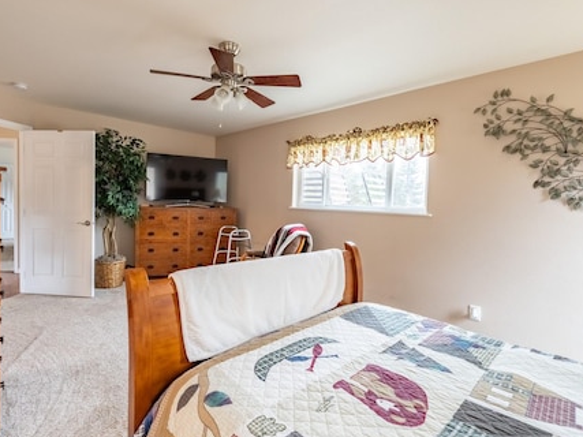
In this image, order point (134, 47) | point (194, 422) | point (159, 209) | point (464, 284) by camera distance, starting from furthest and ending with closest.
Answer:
1. point (159, 209)
2. point (464, 284)
3. point (134, 47)
4. point (194, 422)

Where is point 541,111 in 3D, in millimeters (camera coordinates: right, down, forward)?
(1810, -786, 2396)

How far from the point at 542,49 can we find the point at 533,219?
119 cm

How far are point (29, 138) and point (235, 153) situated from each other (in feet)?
8.41

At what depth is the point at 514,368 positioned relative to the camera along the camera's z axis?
4.09 ft

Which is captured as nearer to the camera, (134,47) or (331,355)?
(331,355)

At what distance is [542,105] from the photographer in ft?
7.85

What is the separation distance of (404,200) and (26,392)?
10.8 ft

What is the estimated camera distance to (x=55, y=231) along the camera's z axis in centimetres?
356

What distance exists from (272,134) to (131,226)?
243 centimetres

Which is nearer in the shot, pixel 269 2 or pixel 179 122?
pixel 269 2

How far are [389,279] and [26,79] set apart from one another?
4002mm

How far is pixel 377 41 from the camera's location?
85.0 inches

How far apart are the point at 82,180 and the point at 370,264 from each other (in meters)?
3.39

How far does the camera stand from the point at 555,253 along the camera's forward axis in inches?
93.6

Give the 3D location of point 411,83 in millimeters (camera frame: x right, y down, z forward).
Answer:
(1072, -1222, 2903)

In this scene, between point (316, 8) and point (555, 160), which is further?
point (555, 160)

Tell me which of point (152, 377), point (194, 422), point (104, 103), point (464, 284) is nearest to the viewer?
point (194, 422)

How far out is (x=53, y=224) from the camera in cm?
356

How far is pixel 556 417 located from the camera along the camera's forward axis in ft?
3.20

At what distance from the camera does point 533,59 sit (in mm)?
2392

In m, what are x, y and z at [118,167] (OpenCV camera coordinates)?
(-2.26, -0.67, 3.95)

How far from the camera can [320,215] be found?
3.86 metres
